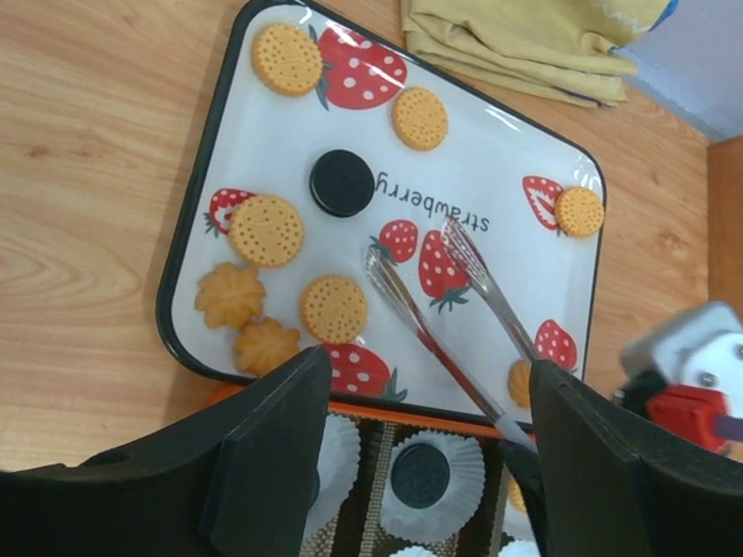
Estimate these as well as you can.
The strawberry-print plate at 492,179 should sit in the middle of the final image. Adding canvas is not allowed, only trimming: which side, left or right?
A. right
B. left
B
After a pan to centre the strawberry-print plate at 492,179 that goes twice as far as needed, on which side of centre does the strawberry-print plate at 492,179 end up, left or right?
A. left
B. right
A
